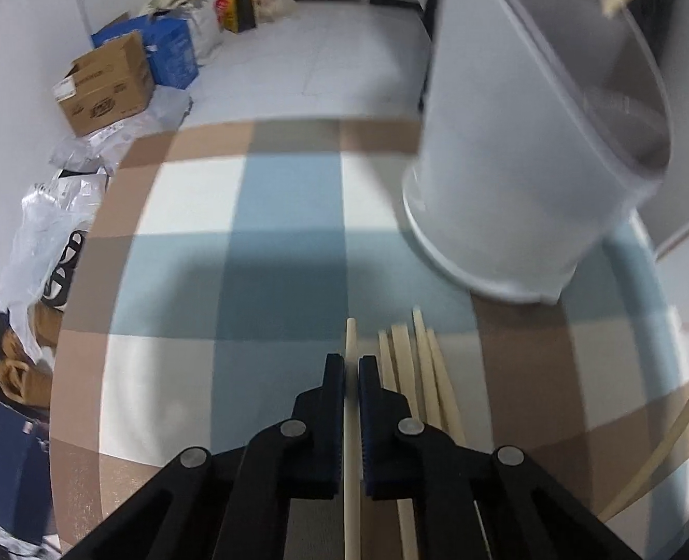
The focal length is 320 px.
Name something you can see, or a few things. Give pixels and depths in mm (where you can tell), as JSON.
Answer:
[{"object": "wooden chopstick", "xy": [351, 344], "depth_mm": 137}, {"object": "grey divided utensil holder", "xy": [531, 157], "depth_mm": 84}, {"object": "checked cloth", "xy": [267, 266], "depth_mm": 160}, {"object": "cardboard box", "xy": [106, 85]}]

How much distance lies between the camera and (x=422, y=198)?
0.152 metres

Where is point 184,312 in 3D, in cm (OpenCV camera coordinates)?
(-8.0, 1.6, 14.6)

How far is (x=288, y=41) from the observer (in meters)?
1.152

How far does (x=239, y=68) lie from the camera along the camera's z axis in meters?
1.016

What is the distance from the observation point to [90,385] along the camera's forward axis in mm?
121

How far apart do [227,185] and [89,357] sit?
0.432ft

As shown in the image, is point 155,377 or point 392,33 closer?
point 155,377

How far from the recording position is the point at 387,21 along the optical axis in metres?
1.386

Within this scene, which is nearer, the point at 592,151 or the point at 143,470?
the point at 592,151

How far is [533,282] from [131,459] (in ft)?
0.703

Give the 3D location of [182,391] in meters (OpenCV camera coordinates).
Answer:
(-0.075, 0.051, 0.128)

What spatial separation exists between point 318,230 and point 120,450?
0.157 meters

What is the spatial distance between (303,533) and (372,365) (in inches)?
3.21

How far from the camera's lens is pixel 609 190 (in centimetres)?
7.4

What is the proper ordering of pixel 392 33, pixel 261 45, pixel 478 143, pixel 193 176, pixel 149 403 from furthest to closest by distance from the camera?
pixel 392 33, pixel 261 45, pixel 193 176, pixel 149 403, pixel 478 143

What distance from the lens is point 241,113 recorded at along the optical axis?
2.845ft

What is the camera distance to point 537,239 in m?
0.111
